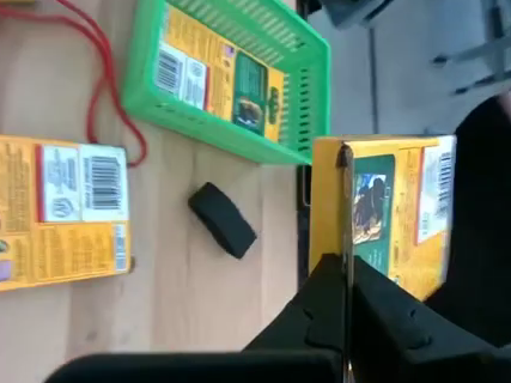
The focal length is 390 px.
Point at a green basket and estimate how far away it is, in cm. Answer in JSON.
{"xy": [235, 6], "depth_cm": 27.1}
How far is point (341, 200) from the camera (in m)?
0.103
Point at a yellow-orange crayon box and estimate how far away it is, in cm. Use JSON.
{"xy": [24, 206], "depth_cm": 17.7}
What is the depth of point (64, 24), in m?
0.212
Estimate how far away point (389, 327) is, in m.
0.067
